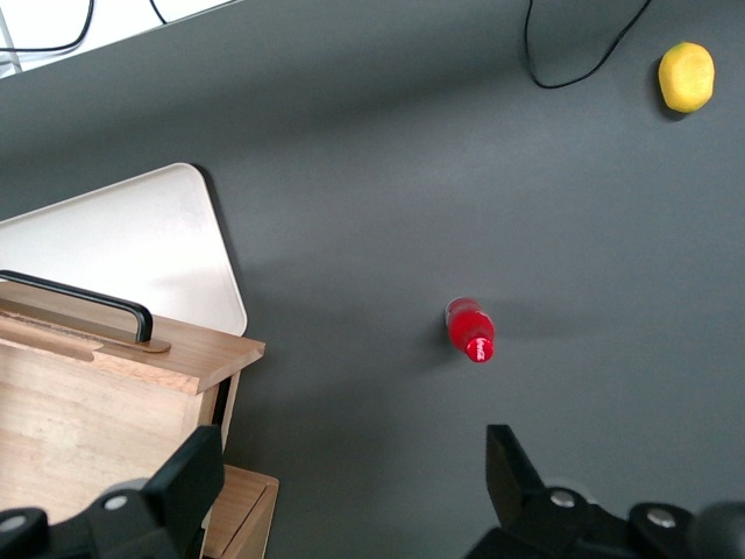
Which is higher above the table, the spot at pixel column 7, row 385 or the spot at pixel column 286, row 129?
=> the spot at pixel column 7, row 385
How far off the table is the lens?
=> 627 mm
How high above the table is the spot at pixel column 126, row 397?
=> 206 mm
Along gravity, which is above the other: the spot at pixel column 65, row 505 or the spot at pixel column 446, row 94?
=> the spot at pixel column 65, row 505
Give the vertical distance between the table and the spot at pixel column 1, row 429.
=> 208 mm
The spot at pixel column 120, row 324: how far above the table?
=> 243 mm
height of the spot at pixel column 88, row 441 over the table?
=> 208 mm
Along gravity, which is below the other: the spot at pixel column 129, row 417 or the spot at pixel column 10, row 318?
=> the spot at pixel column 129, row 417
